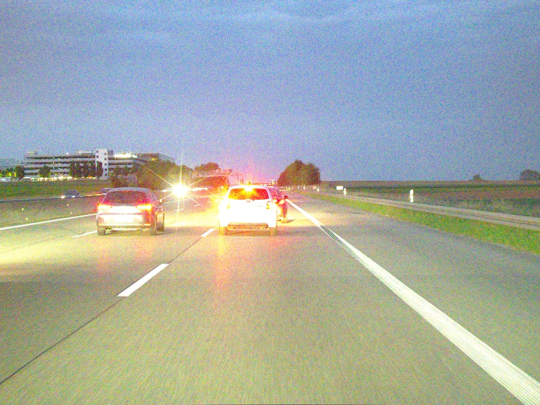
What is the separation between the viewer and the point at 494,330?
39.4ft

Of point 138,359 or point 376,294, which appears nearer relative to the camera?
point 138,359

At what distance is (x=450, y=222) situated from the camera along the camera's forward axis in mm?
39150

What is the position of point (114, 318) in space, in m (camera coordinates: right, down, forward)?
(-1.75, 1.30, 13.07)

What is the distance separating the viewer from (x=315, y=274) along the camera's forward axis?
766 inches

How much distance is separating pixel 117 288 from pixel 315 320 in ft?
15.3

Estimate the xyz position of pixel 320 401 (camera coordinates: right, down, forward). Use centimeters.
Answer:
(36, 138, 809)

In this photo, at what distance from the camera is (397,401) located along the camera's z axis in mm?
8041

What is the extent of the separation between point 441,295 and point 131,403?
27.9 ft

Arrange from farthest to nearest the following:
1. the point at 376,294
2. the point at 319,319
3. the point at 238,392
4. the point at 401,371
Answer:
the point at 376,294 → the point at 319,319 → the point at 401,371 → the point at 238,392

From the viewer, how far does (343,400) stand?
8.14m

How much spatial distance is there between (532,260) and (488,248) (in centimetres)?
417

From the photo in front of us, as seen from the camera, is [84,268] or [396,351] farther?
[84,268]

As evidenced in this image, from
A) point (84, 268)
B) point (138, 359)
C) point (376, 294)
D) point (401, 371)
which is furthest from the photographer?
point (84, 268)

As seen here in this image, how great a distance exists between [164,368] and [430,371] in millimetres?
2165

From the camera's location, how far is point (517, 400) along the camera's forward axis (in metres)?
8.10

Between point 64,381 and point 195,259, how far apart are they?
563 inches

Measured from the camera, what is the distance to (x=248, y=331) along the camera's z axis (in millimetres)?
11995

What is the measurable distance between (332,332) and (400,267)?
371 inches

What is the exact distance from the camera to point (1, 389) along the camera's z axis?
853 centimetres

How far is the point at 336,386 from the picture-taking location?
28.4 ft

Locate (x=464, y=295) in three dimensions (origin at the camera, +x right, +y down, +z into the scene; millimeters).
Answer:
(2660, 1268, 15816)

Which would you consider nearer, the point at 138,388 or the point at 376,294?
the point at 138,388
